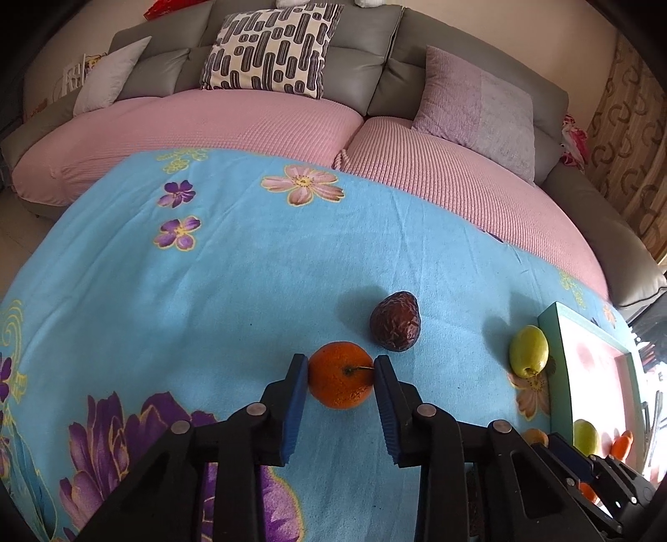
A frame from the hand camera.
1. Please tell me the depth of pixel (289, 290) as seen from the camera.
0.177 meters.
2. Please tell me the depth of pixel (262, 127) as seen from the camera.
0.361 meters.
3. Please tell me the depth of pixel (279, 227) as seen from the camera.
0.210 meters.
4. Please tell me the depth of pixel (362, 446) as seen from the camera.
0.126 meters.
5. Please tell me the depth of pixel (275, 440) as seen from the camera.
0.064 meters.
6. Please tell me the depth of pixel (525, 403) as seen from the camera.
0.162 meters.
